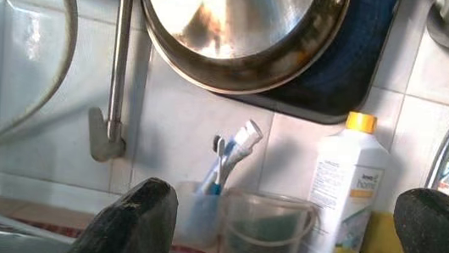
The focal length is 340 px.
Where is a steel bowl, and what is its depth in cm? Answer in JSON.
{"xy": [236, 36], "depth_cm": 40.7}
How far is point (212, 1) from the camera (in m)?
0.404
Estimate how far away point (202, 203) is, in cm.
46.2
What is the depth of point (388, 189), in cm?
55.1
